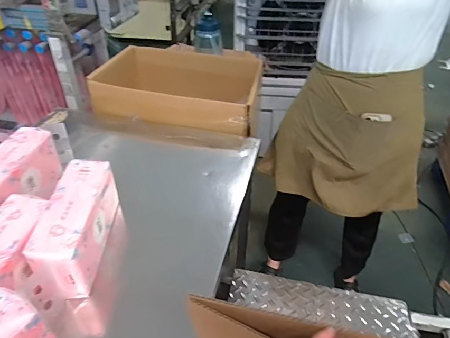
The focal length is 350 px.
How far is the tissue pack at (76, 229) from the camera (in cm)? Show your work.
Edges: (109, 162), (62, 295)
Physical size: about 28.1 cm
Size in pixels = sqrt((109 - 62)^2 + (295 - 162)^2) = 141 px
Depth = focal length * physical size / size in pixels = 350 * 28.1 / 141 = 69.8 cm
